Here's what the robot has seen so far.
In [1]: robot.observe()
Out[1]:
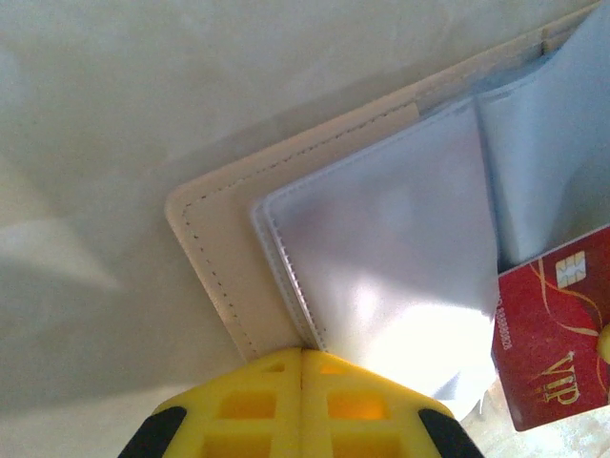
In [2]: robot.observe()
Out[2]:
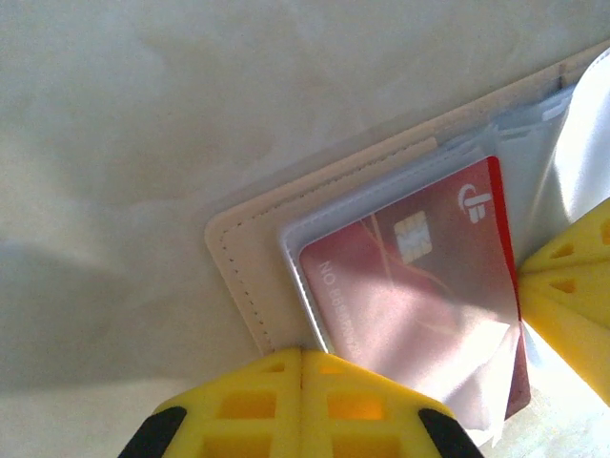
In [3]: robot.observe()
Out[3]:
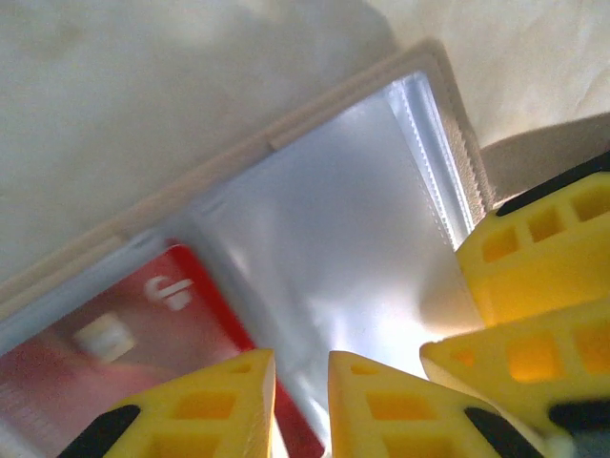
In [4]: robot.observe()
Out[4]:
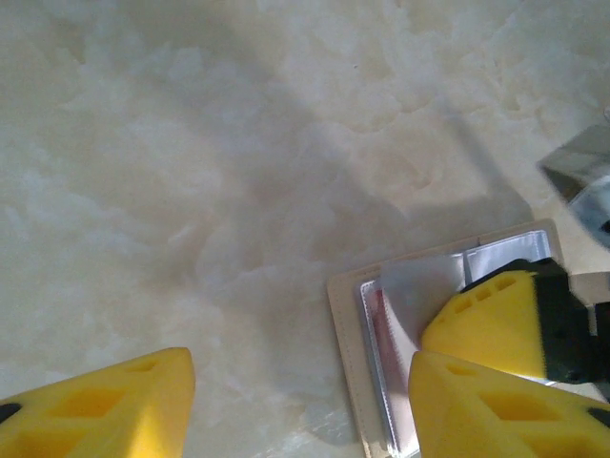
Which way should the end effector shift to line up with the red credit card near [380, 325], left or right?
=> right
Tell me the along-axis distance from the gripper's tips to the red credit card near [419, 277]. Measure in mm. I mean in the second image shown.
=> 9
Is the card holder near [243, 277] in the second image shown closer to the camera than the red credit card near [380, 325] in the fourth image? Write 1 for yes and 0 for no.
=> 1
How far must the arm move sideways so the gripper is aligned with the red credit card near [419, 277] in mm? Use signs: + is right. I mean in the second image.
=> +29
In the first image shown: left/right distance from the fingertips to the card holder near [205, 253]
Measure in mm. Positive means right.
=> -20
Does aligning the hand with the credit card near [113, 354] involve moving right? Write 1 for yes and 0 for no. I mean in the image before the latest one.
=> 0
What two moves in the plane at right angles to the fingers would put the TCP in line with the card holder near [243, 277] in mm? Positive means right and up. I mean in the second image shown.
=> [-14, +25]
